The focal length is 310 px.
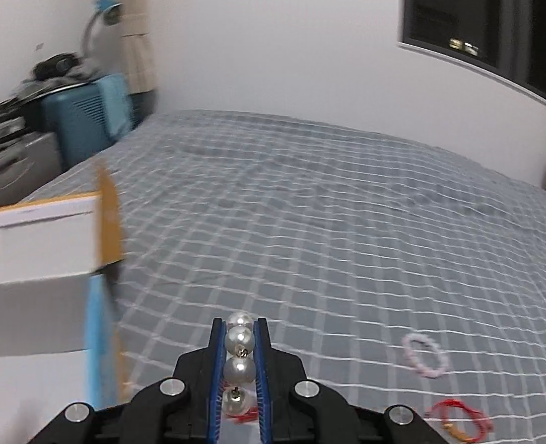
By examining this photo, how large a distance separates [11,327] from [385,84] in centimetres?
122.0

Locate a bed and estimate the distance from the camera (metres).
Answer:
[333, 248], 0.568 metres

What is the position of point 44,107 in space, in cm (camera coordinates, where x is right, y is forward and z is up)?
(-73.7, 75.7, 41.1)

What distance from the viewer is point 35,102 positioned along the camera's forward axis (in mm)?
736

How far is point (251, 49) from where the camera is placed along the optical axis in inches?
40.90

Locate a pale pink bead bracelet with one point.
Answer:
[427, 354]

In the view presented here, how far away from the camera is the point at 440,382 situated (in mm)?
312

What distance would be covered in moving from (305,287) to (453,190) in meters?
0.673

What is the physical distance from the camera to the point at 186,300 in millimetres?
404

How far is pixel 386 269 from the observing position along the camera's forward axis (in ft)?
1.720

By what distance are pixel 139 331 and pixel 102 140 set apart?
0.901 m

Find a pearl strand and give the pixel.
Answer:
(239, 357)

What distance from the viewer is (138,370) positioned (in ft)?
0.965

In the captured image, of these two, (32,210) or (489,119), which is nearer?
(32,210)

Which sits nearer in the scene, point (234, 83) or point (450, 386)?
point (450, 386)

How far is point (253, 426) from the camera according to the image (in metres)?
0.258

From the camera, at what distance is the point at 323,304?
0.426 m

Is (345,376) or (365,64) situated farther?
(365,64)

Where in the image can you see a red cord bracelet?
[457,419]

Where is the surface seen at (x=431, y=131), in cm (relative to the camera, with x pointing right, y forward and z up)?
(61.1, 103.2, 35.8)

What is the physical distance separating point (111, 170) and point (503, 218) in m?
1.195
